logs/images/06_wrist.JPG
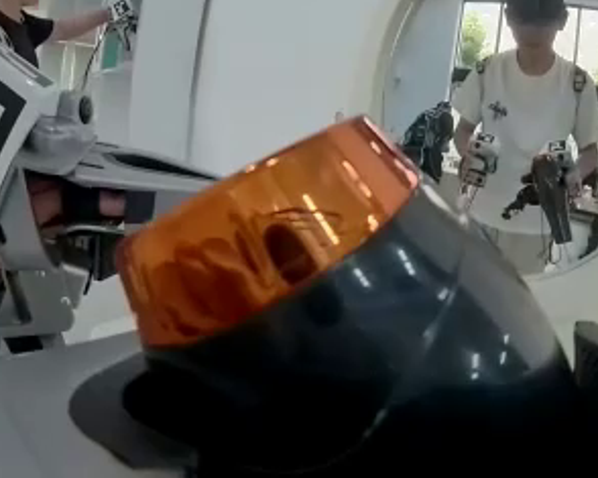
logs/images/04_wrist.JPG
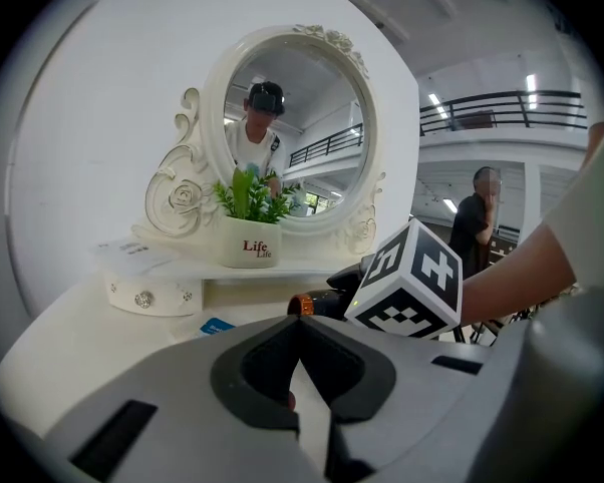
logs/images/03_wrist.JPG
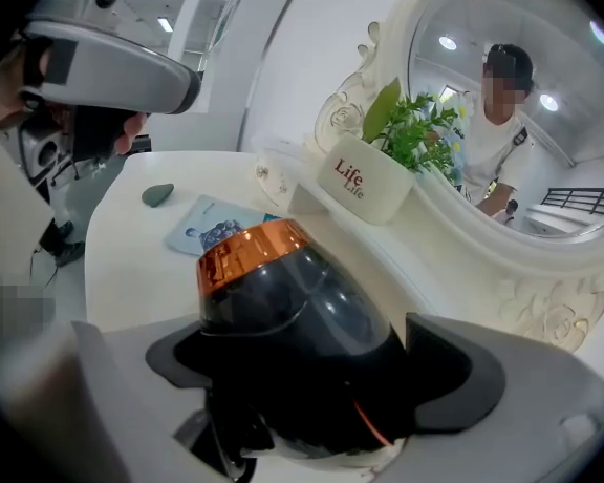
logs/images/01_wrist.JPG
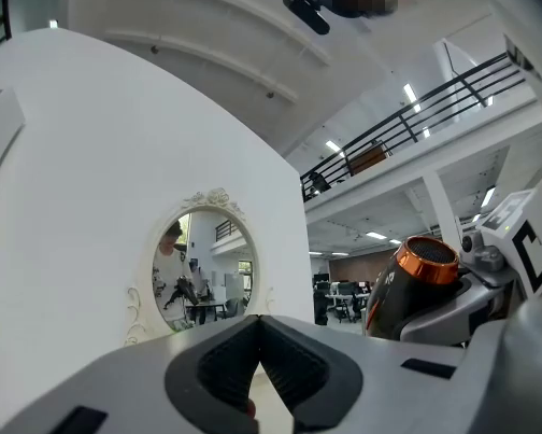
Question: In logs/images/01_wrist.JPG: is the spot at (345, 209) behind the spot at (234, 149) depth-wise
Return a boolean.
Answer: true

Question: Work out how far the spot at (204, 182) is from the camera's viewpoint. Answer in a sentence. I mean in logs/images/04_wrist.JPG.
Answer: The camera is 25.9 centimeters from the spot at (204, 182).

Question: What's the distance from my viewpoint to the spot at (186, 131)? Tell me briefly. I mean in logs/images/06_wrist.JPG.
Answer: 126.1 centimeters or so.

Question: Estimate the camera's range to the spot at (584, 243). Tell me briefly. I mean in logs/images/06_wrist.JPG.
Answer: About 30.5 centimeters.

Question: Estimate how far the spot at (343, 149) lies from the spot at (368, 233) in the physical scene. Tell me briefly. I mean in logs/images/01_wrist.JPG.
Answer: Roughly 262.2 centimeters.

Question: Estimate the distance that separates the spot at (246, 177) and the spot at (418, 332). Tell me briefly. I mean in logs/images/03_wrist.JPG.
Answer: 38.3 centimeters

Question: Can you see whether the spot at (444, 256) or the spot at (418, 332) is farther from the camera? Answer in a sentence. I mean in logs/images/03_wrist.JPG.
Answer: That's the spot at (444, 256).

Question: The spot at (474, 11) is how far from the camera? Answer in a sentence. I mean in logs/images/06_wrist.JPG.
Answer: The camera is 32.6 centimeters from the spot at (474, 11).

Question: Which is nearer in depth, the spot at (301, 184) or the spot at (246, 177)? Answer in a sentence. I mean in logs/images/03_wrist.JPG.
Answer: The spot at (301, 184) is closer to the camera.

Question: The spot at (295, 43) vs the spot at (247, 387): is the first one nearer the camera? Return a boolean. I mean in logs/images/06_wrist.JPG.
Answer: false

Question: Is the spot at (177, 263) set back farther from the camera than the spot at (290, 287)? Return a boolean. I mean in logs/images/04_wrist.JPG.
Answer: false

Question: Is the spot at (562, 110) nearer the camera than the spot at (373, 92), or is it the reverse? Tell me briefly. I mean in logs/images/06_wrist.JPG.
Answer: The spot at (562, 110), it seems.

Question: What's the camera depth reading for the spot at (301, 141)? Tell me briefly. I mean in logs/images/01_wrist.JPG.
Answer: 468.2 centimeters, roughly.

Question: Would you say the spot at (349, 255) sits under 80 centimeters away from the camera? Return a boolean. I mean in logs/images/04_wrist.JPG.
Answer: true

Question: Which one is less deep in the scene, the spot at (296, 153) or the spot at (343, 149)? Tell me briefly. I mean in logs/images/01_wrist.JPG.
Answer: the spot at (343, 149)

